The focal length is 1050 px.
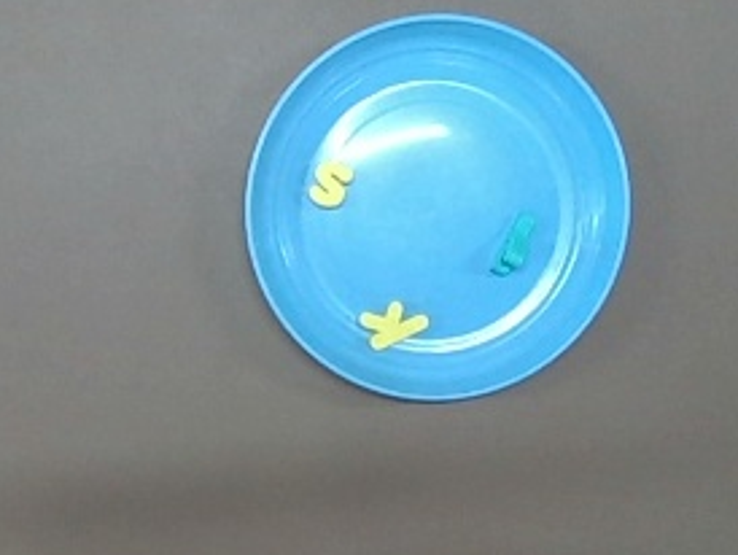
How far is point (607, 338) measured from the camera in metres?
0.58

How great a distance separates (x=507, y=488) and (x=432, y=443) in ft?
0.16

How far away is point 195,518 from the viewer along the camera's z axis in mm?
565

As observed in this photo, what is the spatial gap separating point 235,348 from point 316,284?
57 millimetres

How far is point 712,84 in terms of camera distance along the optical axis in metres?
0.58

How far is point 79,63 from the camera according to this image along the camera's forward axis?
549 millimetres

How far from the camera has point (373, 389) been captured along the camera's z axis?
54.8 centimetres

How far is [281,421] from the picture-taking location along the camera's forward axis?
0.57m

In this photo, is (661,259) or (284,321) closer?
(284,321)

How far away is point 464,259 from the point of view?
0.57m

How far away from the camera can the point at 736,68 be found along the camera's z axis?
58.5 centimetres

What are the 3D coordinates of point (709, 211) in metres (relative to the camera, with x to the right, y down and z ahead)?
(0.181, -0.034, 0.588)

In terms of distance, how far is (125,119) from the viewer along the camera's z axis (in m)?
0.55

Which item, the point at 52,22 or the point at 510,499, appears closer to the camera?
the point at 52,22

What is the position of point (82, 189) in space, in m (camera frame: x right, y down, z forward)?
(-0.155, -0.047, 0.552)

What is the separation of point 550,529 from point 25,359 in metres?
0.30

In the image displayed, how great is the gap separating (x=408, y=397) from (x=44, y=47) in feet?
0.88

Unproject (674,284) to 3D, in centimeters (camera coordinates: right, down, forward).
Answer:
(16.3, 0.5, 58.7)

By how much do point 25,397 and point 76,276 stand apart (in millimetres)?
73

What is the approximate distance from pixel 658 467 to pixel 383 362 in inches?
6.52
